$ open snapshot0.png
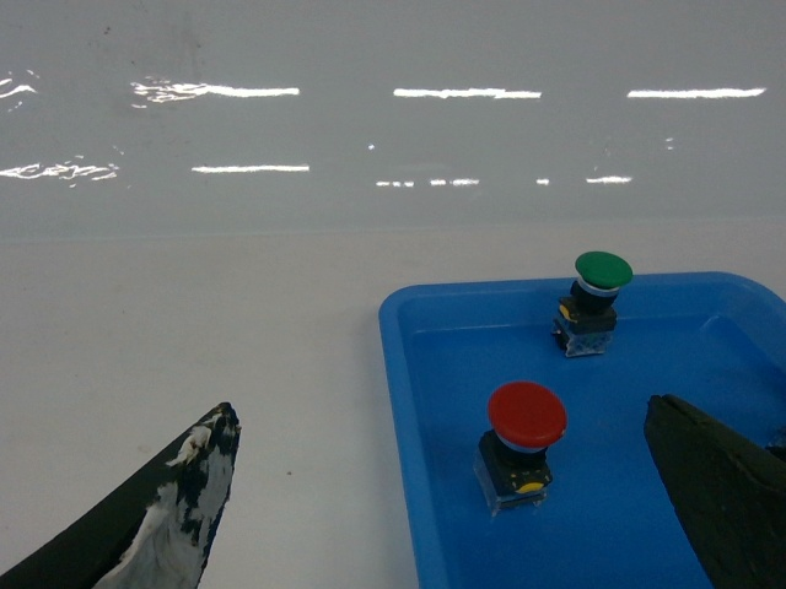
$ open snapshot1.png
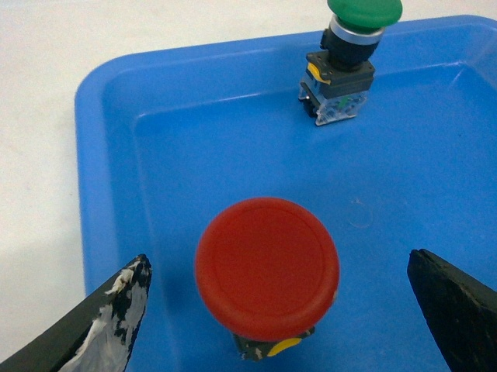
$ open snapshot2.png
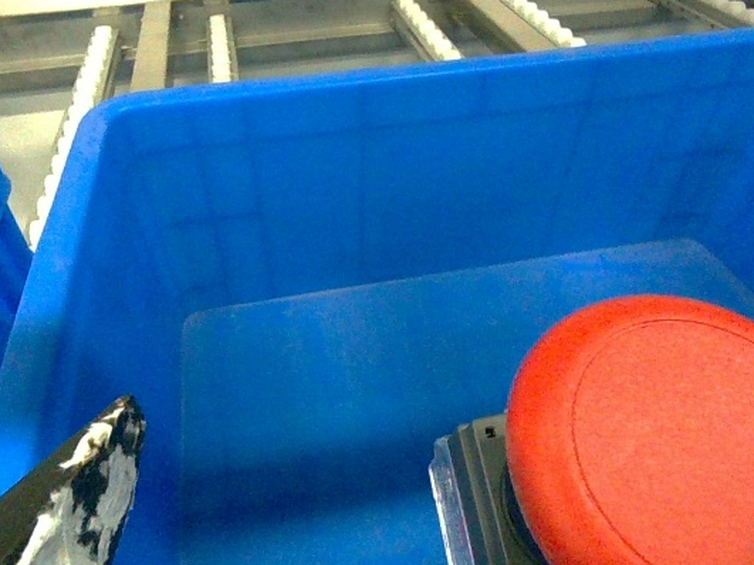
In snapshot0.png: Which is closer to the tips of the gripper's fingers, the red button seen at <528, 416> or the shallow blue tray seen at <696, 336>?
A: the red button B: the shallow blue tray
A
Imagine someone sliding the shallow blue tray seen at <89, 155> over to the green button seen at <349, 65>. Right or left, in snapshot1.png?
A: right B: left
A
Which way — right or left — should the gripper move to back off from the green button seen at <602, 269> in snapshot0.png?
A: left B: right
A
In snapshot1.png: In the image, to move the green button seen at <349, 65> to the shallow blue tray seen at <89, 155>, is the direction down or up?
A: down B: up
A
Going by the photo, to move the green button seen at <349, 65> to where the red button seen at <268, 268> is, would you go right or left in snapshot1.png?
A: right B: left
B
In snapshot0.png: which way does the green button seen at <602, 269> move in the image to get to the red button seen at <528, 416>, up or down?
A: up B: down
B
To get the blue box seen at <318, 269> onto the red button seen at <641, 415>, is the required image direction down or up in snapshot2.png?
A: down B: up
A
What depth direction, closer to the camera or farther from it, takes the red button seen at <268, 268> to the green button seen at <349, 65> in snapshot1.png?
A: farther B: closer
A
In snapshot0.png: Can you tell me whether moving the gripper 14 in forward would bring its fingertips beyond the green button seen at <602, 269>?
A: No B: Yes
B
